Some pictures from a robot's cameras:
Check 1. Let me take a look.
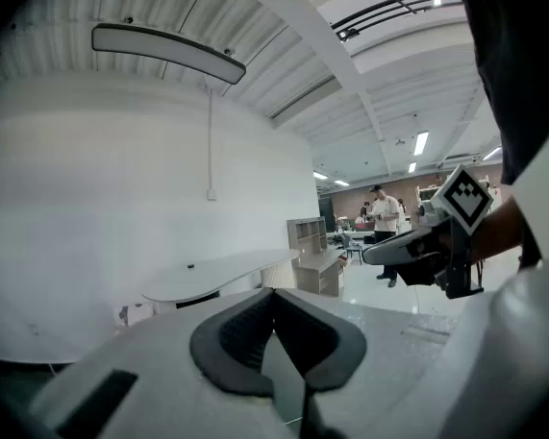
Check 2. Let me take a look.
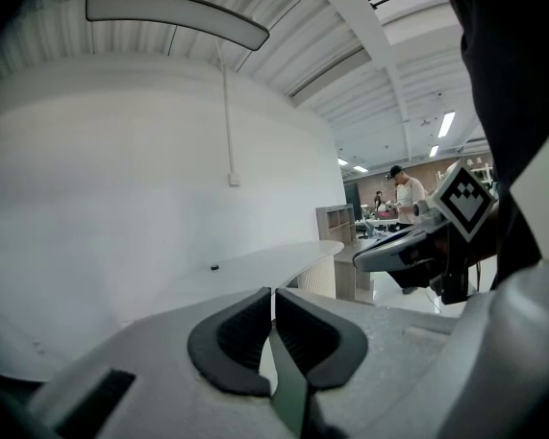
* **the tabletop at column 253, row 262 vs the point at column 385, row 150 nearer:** the tabletop at column 253, row 262
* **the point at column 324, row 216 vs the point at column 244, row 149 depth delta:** 0.50 m
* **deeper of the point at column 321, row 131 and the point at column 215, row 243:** the point at column 321, row 131
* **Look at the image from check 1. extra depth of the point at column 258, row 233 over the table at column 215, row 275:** 0.80 m
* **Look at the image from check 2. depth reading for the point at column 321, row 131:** 2.04 m
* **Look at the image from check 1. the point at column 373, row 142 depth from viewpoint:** 2.77 m
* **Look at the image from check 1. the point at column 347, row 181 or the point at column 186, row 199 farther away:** the point at column 347, row 181
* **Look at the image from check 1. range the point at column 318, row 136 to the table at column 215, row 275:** 3.03 m
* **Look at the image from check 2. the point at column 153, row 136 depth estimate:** 0.69 m
